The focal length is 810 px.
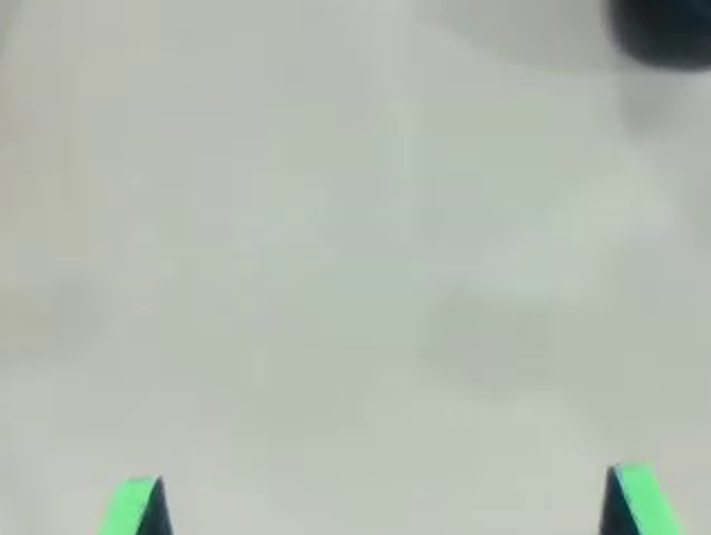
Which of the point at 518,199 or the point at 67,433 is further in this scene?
the point at 67,433

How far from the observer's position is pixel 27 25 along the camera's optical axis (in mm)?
368

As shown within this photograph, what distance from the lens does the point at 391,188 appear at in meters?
0.35

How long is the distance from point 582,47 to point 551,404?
0.524ft

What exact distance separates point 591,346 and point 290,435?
144mm

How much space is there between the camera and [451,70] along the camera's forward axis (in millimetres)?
346

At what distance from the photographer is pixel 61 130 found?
1.221 feet

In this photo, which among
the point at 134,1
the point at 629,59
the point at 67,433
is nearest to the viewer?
the point at 629,59

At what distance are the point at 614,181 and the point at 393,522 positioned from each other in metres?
0.19

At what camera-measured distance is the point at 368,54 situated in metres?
0.35

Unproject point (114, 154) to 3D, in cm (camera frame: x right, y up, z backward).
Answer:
(-11.4, 5.3, -37.0)

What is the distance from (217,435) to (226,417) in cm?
1.0

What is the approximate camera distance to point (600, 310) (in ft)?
1.15

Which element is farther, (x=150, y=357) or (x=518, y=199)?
(x=150, y=357)

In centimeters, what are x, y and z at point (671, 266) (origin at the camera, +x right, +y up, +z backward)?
(14.1, 0.0, -34.3)

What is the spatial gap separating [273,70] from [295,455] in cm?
17.8

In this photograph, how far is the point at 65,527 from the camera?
39.7 cm

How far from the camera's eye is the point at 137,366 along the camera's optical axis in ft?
1.25

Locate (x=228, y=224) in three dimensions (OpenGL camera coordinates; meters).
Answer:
(-0.058, 0.020, -0.366)

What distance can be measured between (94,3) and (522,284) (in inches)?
9.46

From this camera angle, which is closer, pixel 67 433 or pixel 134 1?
pixel 134 1

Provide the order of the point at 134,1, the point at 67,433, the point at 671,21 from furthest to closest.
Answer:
the point at 67,433, the point at 134,1, the point at 671,21

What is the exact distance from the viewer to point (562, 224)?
34.7 cm
